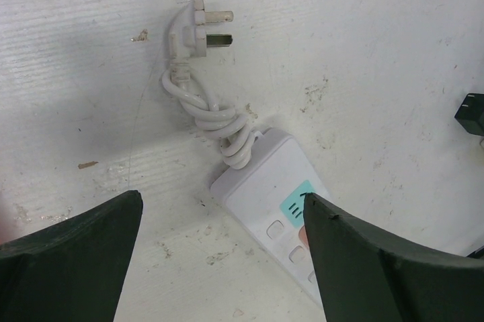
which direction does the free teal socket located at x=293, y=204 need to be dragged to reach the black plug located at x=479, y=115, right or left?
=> Right
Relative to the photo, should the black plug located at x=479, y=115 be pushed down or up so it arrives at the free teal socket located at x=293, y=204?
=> Down
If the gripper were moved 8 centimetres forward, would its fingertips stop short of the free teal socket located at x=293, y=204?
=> No
